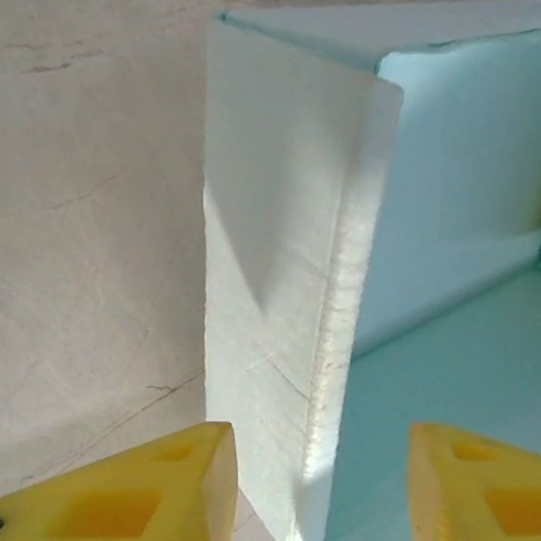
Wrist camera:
Shift needed to aim at the paper box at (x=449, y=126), excluding any forward motion, in inches? Use a full sentence.
To aim the arm at the paper box, jog it 1.4 inches to the right and 1.1 inches up.
How far forward must the end effector still travel before its fingertips draw level with the paper box, in inches? Use a full sentence.
Depth-wise, along the approach, the paper box lies in front of the fingers by 3.4 inches.
